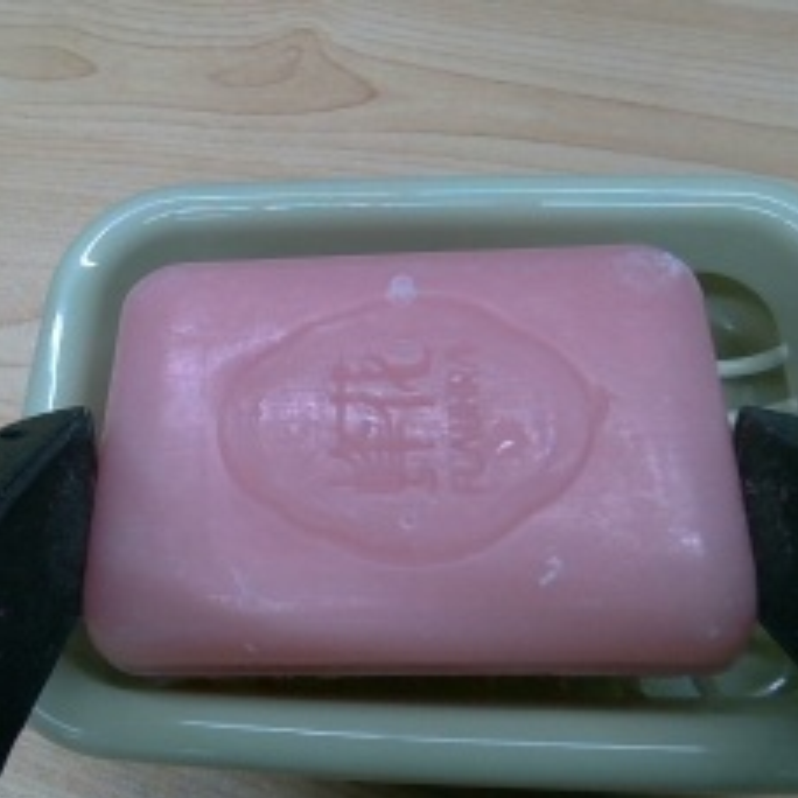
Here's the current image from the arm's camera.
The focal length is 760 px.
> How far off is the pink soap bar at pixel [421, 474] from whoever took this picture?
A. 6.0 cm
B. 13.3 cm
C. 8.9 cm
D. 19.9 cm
C
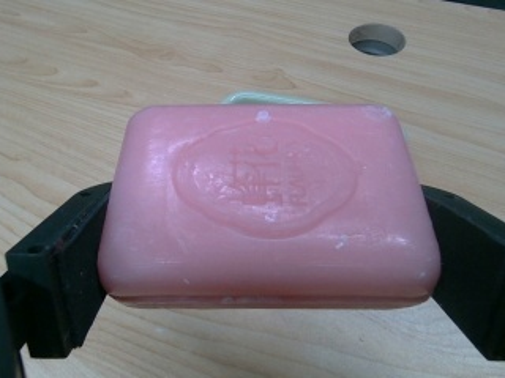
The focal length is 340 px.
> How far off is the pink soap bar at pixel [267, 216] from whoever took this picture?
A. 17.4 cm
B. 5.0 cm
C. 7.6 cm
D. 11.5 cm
C
